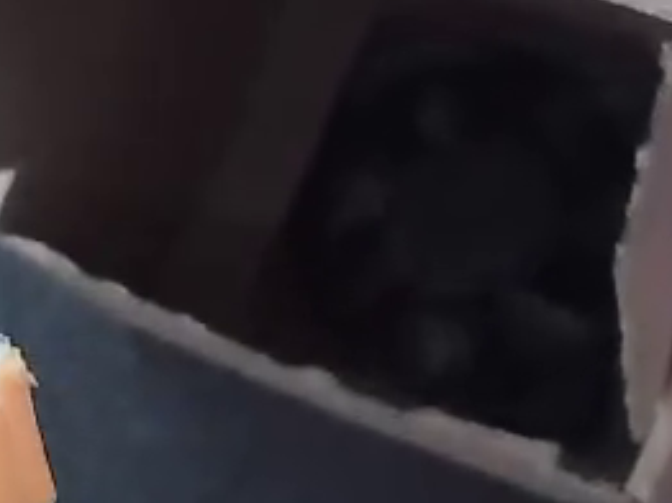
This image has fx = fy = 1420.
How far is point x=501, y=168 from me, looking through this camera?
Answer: 36.0 centimetres
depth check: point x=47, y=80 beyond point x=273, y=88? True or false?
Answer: false
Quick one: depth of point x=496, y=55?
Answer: 37.1 centimetres
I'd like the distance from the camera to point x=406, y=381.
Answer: 36.2 centimetres
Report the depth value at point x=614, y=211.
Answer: 35.1 centimetres
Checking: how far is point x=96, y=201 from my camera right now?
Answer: 36.3 centimetres
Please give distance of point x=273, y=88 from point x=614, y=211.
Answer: 11.1 centimetres
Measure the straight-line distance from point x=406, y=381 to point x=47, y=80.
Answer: 11.9 centimetres
